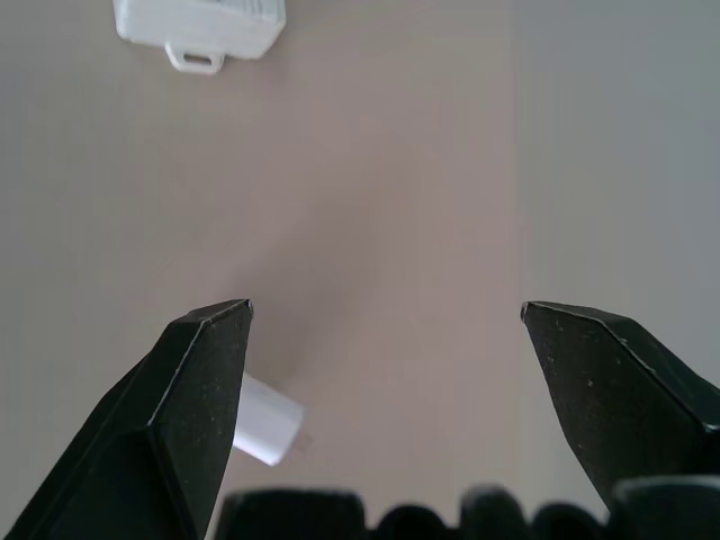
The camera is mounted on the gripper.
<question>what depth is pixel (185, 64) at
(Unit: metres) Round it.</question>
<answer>About 0.19 m</answer>
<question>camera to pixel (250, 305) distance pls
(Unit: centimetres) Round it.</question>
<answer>About 11 cm</answer>
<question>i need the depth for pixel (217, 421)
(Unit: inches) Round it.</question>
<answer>About 3 in</answer>
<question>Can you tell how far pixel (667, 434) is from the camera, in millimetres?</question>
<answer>About 61 mm</answer>
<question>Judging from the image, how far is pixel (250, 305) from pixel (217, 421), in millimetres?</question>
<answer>About 34 mm</answer>
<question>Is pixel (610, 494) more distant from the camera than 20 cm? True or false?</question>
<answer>False</answer>
